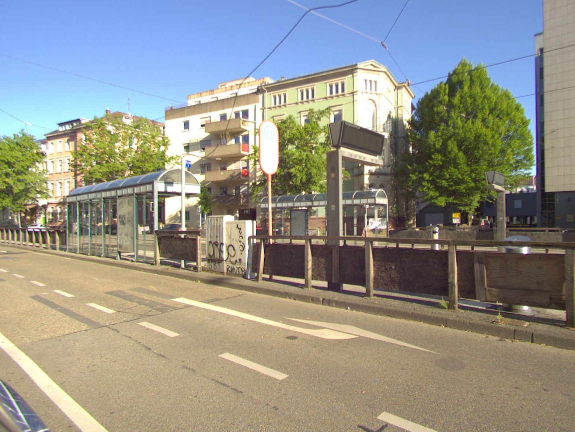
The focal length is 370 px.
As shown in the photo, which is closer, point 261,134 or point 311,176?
point 261,134

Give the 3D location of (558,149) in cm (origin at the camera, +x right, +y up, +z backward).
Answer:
(2438, 583, -3201)

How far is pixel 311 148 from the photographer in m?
33.9

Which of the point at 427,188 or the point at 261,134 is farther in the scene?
the point at 427,188

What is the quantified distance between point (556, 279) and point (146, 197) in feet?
43.8

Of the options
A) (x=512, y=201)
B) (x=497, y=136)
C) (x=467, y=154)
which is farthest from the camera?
(x=512, y=201)

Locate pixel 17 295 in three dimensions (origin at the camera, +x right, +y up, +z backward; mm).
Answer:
(-5702, -1624, -8031)

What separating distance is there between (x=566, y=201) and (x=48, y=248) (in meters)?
39.3

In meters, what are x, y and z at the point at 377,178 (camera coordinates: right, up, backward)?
(8.43, 3.43, -34.00)

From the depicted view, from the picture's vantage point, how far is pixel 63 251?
1880 centimetres

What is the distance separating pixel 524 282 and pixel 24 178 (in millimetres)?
65373

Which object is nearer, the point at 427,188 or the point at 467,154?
the point at 427,188

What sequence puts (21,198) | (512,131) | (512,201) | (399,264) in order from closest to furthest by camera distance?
(399,264) → (512,131) → (21,198) → (512,201)

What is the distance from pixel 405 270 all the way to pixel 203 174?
41.8 meters

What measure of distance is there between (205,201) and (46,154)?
3918 centimetres

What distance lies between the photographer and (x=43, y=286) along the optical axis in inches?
355

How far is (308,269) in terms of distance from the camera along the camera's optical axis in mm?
7217

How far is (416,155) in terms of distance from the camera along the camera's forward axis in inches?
1390

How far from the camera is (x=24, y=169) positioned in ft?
186

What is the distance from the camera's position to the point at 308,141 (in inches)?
1283

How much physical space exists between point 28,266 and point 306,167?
2056cm

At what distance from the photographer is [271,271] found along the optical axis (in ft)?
26.5

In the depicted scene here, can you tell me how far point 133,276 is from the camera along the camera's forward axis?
10.4 m
